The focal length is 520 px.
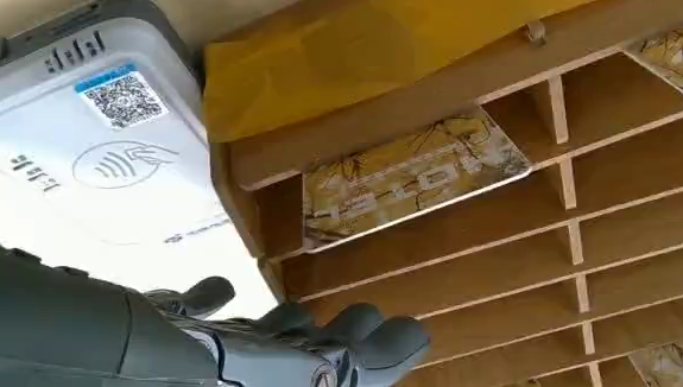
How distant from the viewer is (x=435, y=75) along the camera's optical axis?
0.491 ft

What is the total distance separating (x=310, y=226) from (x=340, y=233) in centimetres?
1.0

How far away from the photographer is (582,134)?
15.6 centimetres

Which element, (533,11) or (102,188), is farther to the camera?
(102,188)

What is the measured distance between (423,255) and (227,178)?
0.070 metres

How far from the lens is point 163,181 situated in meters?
0.203

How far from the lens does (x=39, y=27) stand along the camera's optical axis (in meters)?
0.155

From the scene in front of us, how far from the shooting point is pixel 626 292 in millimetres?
197

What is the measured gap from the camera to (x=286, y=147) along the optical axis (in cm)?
15.4

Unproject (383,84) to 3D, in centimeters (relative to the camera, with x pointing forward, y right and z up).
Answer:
(15.3, 1.2, 3.2)

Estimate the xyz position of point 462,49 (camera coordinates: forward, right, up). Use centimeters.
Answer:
(15.1, 3.4, 4.2)

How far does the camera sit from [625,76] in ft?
0.525

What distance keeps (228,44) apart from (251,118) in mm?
36

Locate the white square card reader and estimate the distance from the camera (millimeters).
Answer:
[84, 127], 169 millimeters

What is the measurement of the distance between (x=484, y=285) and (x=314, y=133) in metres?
0.084

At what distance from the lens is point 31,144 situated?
0.169 meters
